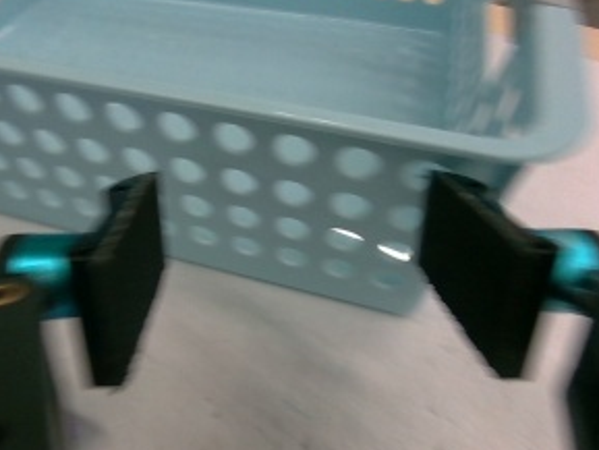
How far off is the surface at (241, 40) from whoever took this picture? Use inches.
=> Somewhere near 10.5 inches.
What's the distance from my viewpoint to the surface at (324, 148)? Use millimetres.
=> About 93 millimetres from the camera.
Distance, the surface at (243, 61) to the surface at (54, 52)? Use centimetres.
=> It's about 11.4 centimetres.
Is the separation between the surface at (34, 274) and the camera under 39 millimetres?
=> No.
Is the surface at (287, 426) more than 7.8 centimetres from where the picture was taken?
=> Yes.
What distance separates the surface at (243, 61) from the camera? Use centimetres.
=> Estimated at 25.1 centimetres.
